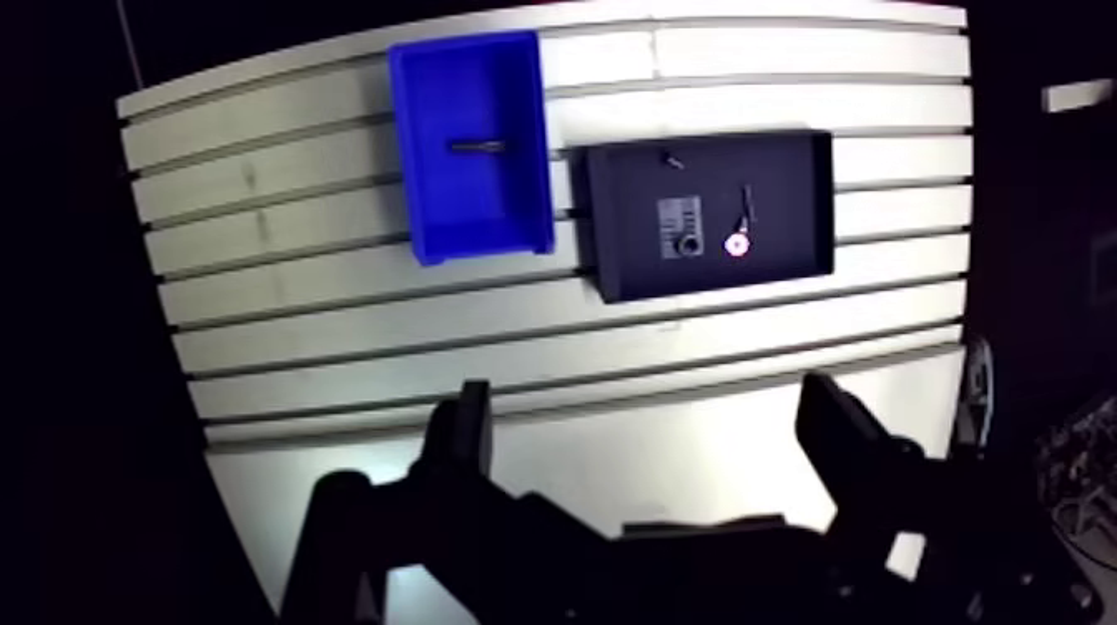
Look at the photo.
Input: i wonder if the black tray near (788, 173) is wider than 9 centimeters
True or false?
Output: true
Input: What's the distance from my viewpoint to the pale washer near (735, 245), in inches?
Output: 20.6 inches
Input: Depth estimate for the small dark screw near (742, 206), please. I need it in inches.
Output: 20.3 inches
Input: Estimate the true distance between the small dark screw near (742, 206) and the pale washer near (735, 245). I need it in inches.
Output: 1.3 inches
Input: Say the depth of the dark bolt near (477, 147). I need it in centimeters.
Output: 48.4 centimeters
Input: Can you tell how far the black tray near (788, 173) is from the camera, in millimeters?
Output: 508 millimeters
